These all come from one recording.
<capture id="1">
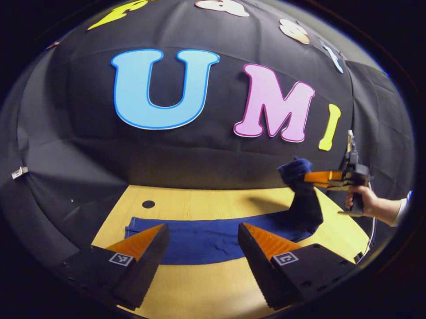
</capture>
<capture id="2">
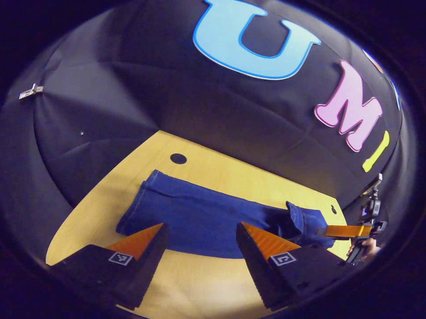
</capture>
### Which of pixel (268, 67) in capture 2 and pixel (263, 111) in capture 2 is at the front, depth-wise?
pixel (268, 67) in capture 2

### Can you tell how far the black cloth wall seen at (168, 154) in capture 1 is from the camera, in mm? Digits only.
473

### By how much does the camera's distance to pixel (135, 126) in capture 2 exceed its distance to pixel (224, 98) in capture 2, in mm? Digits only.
58

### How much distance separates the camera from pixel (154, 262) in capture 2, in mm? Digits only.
78

